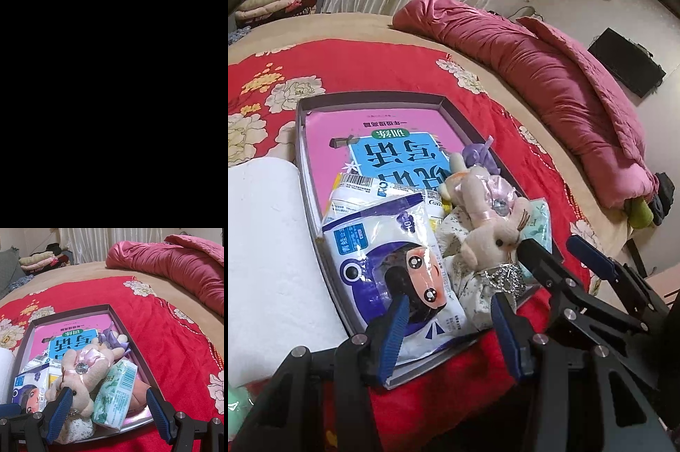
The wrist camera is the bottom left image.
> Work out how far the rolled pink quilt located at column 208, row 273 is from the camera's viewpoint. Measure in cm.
From the lens, the rolled pink quilt located at column 208, row 273 is about 37.3 centimetres away.
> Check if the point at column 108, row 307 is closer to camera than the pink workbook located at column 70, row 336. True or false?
False
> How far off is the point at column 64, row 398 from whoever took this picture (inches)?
The point at column 64, row 398 appears at a camera distance of 3.6 inches.
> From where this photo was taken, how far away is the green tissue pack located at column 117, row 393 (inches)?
The depth of the green tissue pack located at column 117, row 393 is 4.8 inches.
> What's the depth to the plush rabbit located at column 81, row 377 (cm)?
Seen from the camera, the plush rabbit located at column 81, row 377 lies at a depth of 13.7 centimetres.
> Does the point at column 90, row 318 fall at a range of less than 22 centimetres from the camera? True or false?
False
